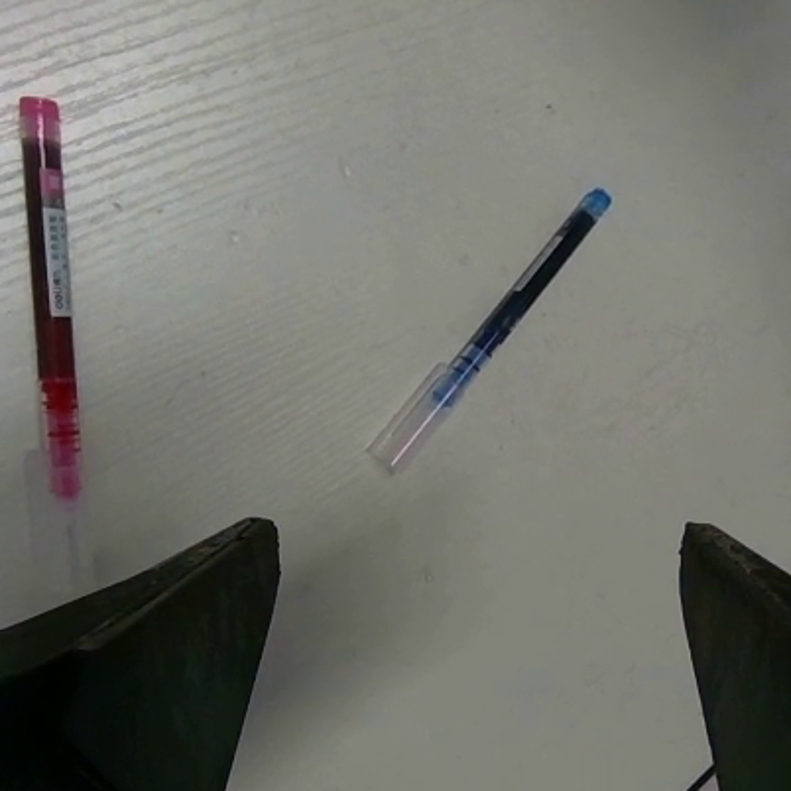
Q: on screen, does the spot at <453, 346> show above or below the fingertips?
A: above
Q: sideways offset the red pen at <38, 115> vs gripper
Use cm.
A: 12.2 cm left
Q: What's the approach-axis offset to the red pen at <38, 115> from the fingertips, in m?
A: 0.121 m
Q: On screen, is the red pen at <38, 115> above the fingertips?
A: yes
